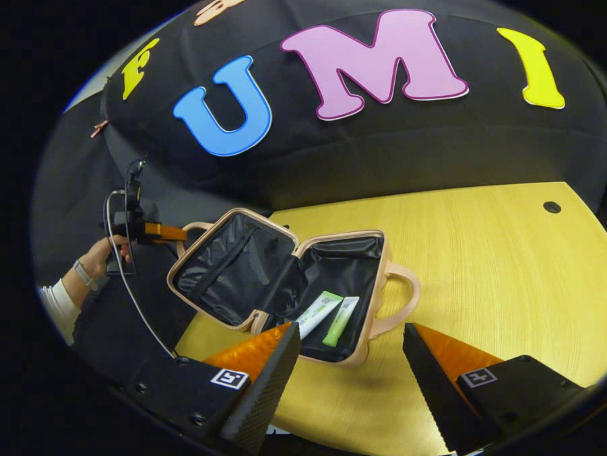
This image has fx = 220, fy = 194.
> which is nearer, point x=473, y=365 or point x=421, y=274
Point x=473, y=365 is nearer.
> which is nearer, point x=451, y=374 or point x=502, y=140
Point x=451, y=374 is nearer.
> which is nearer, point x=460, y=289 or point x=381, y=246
Point x=460, y=289 is nearer.
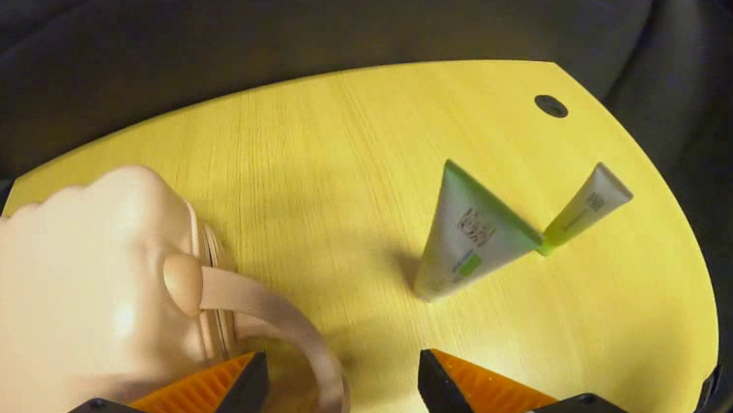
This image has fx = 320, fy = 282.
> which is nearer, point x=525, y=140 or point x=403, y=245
Point x=403, y=245 is nearer.
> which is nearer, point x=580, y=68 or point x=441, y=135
Point x=441, y=135 is nearer.
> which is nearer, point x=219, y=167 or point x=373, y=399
Point x=373, y=399 is nearer.
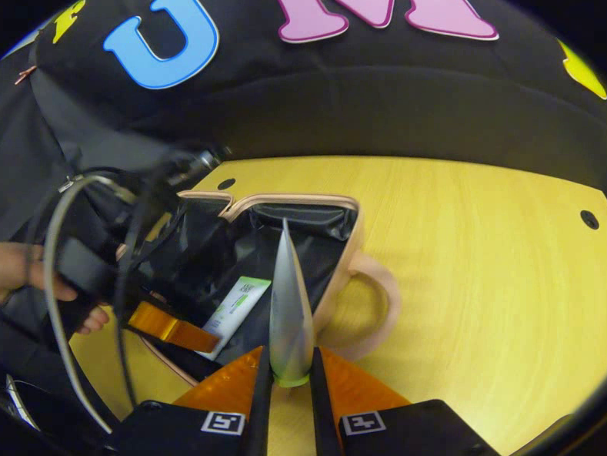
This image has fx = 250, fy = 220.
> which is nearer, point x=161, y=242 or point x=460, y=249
Point x=460, y=249 is nearer.
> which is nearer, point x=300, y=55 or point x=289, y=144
Point x=300, y=55 is nearer.
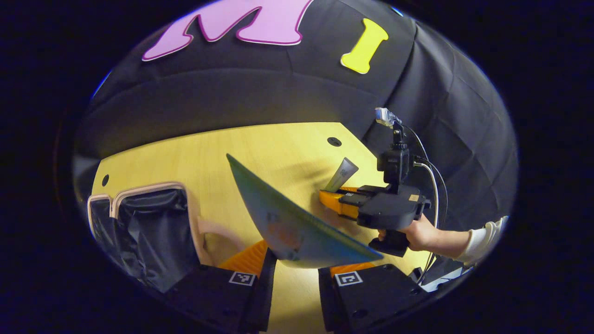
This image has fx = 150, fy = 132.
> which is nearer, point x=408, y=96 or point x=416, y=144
Point x=408, y=96 is nearer.
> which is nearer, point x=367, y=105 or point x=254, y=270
Point x=254, y=270 is nearer.
